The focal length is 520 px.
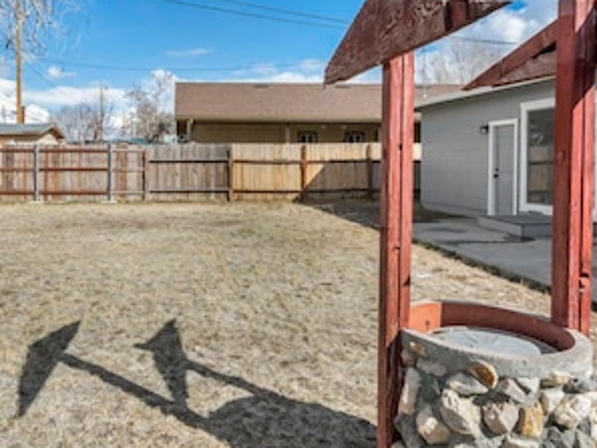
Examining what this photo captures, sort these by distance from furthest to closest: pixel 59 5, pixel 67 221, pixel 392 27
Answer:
pixel 67 221
pixel 59 5
pixel 392 27

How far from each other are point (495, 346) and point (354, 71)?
4.01ft

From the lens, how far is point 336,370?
356cm

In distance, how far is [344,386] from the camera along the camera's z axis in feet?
11.0

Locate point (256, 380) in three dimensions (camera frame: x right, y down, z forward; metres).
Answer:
(-0.30, 0.94, 3.31)

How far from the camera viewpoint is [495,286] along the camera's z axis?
5835 millimetres

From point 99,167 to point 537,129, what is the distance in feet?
31.4

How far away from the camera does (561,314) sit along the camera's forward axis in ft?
7.94

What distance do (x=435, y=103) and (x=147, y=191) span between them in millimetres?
7223

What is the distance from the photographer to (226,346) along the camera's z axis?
12.5ft

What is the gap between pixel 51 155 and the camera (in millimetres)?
12268

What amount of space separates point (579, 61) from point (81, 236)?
23.9ft

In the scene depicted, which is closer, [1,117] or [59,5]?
[59,5]

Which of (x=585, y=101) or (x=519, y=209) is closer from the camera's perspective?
(x=585, y=101)

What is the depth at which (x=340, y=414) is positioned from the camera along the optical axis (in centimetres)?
300

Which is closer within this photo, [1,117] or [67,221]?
[67,221]

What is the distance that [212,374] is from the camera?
334cm

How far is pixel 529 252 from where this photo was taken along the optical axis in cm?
751

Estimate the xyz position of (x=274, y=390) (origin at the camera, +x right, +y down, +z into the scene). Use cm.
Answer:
(-18, 96, 320)

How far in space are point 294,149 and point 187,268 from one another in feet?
28.6

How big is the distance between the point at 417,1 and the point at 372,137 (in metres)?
18.7

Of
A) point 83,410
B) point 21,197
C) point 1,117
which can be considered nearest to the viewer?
point 83,410

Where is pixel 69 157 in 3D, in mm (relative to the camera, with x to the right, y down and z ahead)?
(-5987, -1710, 12395)
